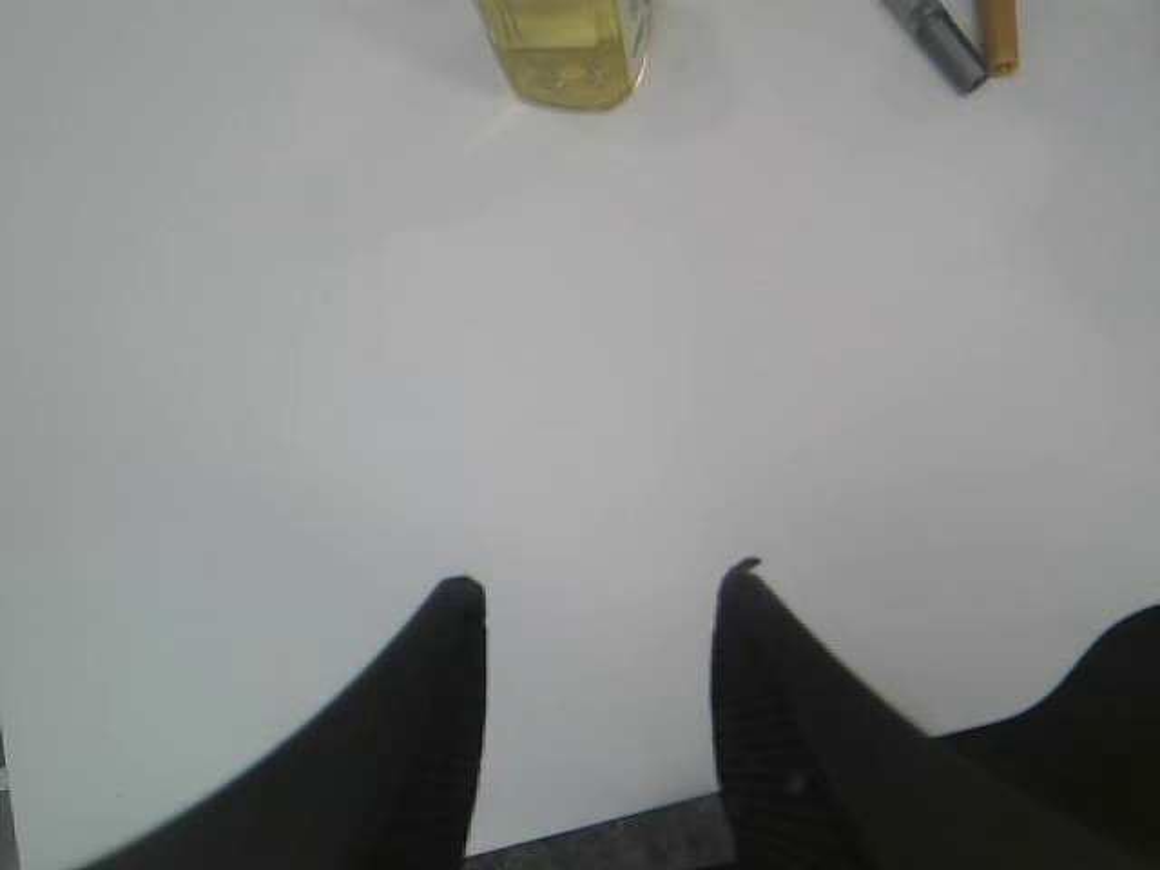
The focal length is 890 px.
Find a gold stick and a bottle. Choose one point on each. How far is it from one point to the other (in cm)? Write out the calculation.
Gold stick: pixel (995, 28), depth ≈ 36.3 cm
Bottle: pixel (560, 46), depth ≈ 35.3 cm
Difference in the image plane ≈ 17.6 cm
Depth difference = 36.3 - 35.3 = 1.0 cm
Distance = √(difference in the image plane² + depth difference²) = √(17.6² + 1.0²) = 17.6 cm
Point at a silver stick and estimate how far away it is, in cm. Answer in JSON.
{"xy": [932, 35], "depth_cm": 36.7}
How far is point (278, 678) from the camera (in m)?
0.37
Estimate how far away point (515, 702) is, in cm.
35.4
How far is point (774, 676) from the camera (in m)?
0.09
